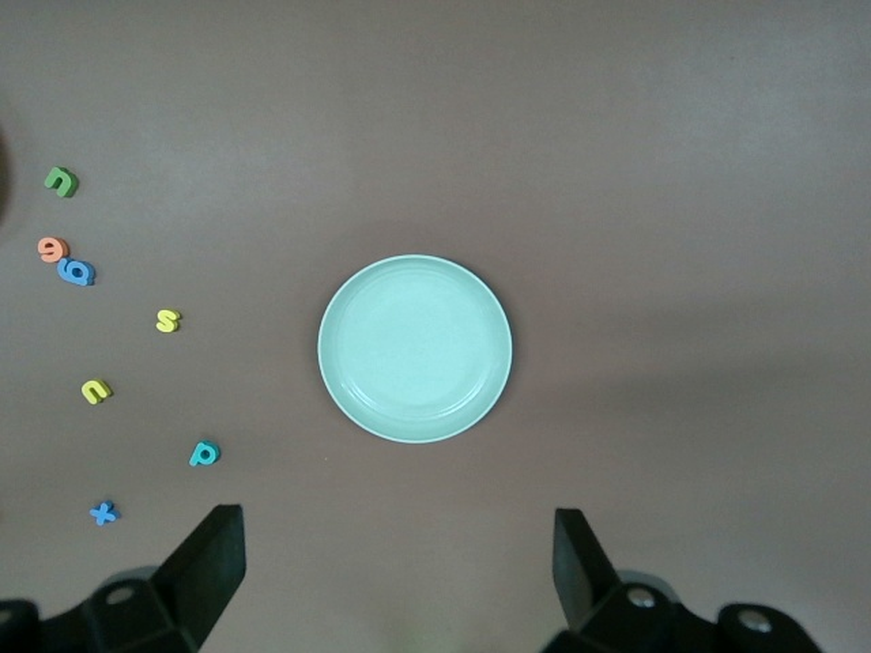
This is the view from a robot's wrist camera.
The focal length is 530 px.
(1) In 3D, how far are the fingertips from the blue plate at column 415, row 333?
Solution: Estimated at 15.6 inches.
